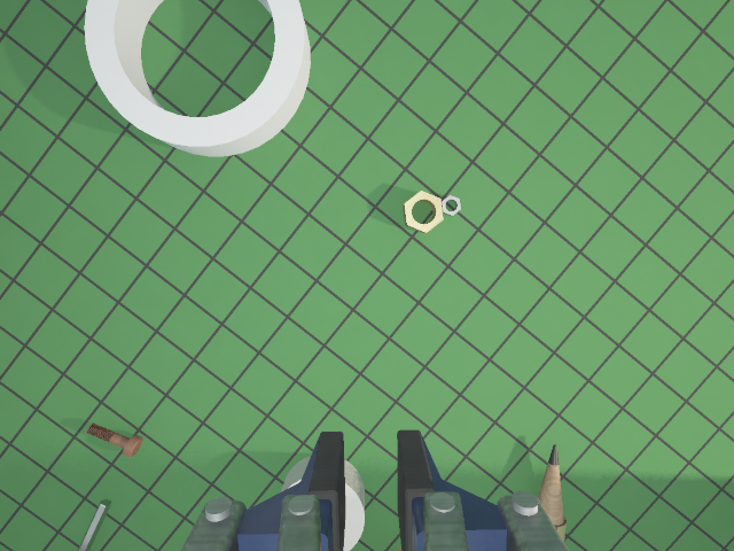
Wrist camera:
Operator: Work out how far the hex key located at (95,525) is from the camera's viewpoint. Round it.
Robot: approx. 9 in
Operator: What's the z-distance of the nut located at (435,207) from the camera? Round it.
Robot: approx. 9 in
Operator: What depth would a depth sensor at the camera report for the marker located at (553,494)? Round it.
Robot: approx. 9 in
Operator: Find the distance between the bolt located at (117,439) and the camera. Round it.
Robot: approx. 9 in
Operator: What distance is pixel (68,309) from the camera at? Round it.
Robot: approx. 9 in
Operator: What distance is pixel (654,155) from the camera at? Round it.
Robot: approx. 9 in
